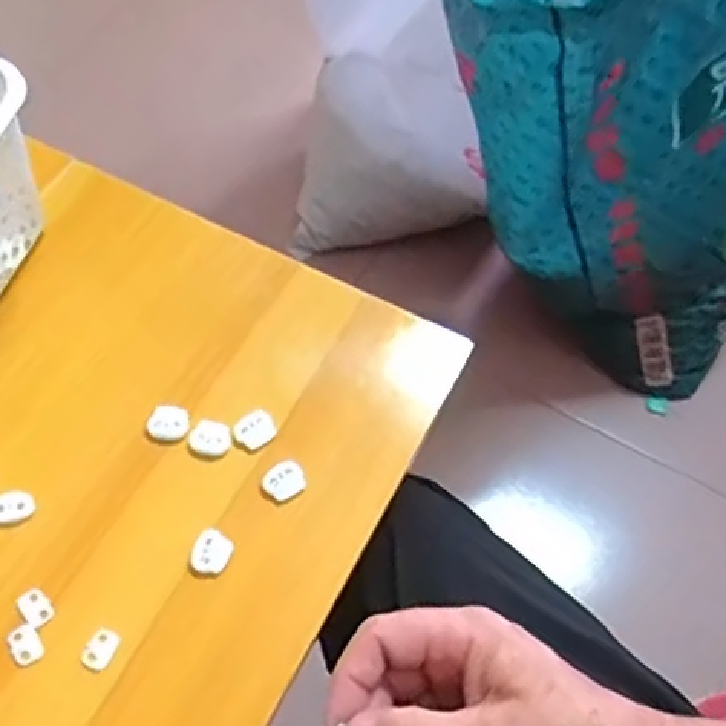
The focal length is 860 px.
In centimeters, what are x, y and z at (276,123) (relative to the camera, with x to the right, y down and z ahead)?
(-18.2, -50.5, 181.2)

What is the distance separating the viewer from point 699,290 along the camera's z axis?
0.980 meters

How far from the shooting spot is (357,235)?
113.7 centimetres

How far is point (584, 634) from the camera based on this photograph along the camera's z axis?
513mm

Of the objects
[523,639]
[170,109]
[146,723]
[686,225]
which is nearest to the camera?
[523,639]

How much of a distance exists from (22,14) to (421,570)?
172.5cm

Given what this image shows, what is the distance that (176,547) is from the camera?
467mm

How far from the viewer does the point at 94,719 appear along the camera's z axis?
426mm

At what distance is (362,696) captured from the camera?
349 millimetres

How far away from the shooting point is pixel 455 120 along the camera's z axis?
1.011m

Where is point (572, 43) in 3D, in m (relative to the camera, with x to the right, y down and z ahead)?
(0.155, -0.237, 0.637)

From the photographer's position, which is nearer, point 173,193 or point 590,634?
point 590,634

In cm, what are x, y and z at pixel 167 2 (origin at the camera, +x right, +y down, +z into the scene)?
(-40.5, -74.9, 178.9)

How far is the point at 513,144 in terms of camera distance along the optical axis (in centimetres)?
77.3

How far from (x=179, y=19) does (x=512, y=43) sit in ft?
4.326

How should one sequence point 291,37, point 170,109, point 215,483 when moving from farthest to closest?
point 170,109, point 291,37, point 215,483

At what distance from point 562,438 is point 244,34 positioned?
3.698 ft

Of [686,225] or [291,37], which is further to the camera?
[291,37]

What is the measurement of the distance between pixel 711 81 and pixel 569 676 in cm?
63.5

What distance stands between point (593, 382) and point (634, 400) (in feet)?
0.185

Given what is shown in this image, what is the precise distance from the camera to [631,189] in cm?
85.3

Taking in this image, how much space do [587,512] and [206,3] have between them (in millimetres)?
1276

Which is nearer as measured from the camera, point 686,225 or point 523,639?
point 523,639
